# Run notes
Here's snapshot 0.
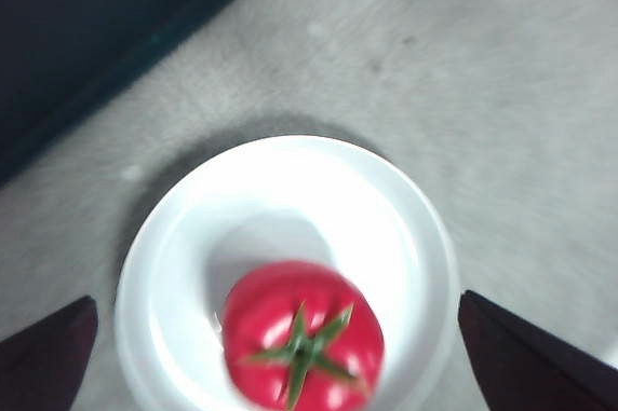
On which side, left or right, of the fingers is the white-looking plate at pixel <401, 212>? right
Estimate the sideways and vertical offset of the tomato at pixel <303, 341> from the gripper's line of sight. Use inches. right by 0.4; down by 2.8
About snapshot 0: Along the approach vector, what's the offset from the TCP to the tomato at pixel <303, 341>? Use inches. 3.1
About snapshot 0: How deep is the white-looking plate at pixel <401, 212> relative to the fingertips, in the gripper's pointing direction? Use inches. 6.0
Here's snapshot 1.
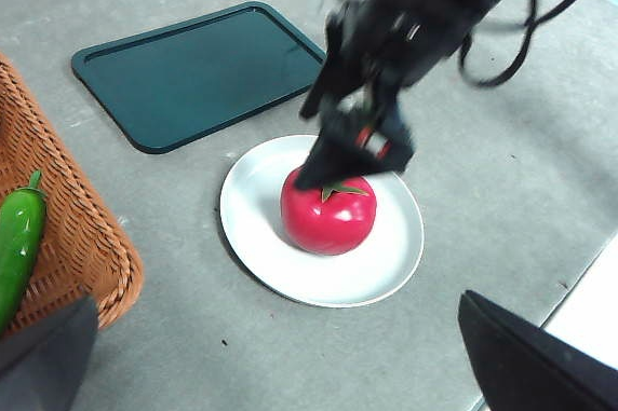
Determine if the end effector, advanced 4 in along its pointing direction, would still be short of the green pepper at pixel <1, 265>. yes
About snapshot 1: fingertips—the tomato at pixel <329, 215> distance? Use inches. 10.5
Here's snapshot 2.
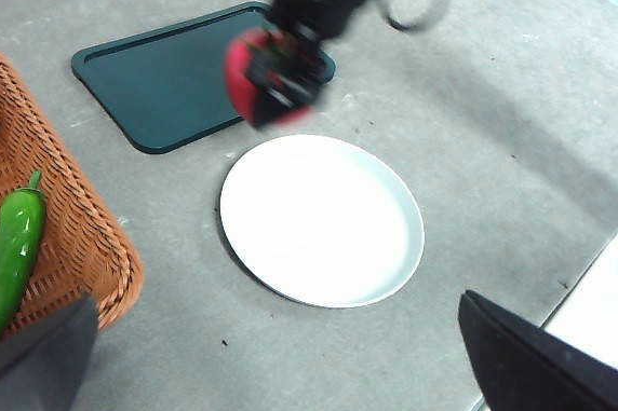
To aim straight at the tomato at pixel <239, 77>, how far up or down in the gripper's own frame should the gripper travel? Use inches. up by 0.6
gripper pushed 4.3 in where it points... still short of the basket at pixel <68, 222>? yes
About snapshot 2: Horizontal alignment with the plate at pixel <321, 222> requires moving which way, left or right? right
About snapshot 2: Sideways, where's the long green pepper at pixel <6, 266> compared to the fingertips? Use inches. left by 7.4
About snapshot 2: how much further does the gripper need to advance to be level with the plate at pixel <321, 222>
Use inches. 12.1
